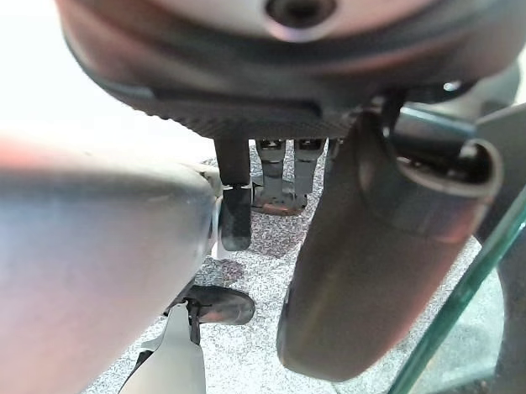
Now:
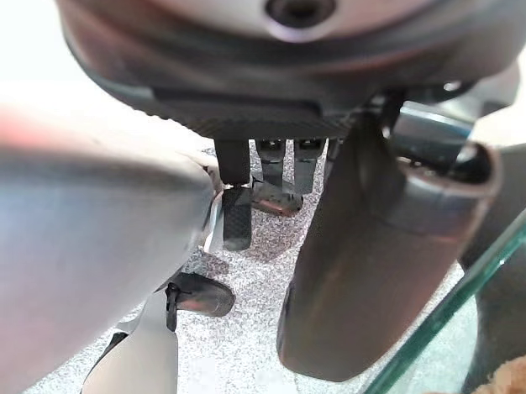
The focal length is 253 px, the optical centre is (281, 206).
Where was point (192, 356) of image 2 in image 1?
[224, 366]
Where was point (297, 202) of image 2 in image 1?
[300, 200]
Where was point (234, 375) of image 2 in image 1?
[267, 378]
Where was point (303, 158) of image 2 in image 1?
on the gripper
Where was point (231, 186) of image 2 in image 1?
on the gripper
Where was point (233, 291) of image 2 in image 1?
[252, 297]
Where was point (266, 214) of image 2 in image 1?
[272, 216]
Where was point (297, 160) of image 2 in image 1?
on the gripper
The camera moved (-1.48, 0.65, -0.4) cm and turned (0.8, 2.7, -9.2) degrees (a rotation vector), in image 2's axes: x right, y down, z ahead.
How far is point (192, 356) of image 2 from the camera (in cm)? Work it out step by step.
Match in image 1: (224, 366)
Lens distortion: small
Without the rotation = (224, 366) rotated by (-0.8, -2.7, 9.2) degrees = (185, 361)
Disparity in x = 185 − 192 = -7 px, too small to triangulate
Depth by eye ≈ 55.6 cm
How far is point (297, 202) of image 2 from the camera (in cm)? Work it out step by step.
Match in image 1: (300, 200)
Lens distortion: small
Without the rotation = (300, 200) rotated by (-0.8, -2.7, 9.2) degrees = (289, 206)
Disparity in x = 289 − 297 = -8 px, too small to triangulate
Depth by eye ≈ 50.6 cm
